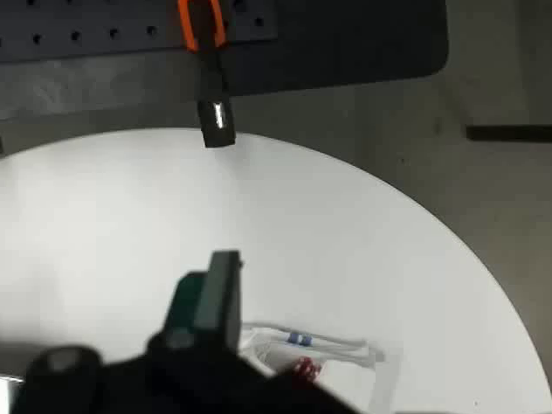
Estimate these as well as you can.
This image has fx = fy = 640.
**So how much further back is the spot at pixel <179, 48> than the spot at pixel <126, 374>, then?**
Depth difference is 0.349 m.

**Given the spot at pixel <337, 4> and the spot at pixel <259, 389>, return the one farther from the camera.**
The spot at pixel <337, 4>, it's more distant.

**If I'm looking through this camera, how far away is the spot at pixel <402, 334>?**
0.690 m, roughly.

